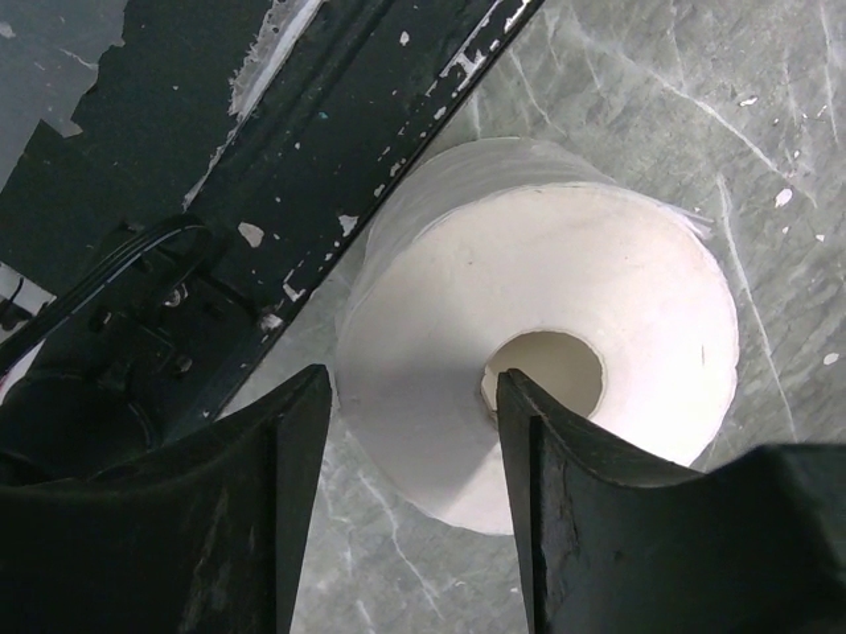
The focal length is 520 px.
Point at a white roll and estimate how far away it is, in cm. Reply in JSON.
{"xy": [506, 241], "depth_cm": 12.2}
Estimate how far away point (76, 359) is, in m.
0.235
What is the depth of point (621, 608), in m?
0.067
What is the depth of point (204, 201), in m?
0.216
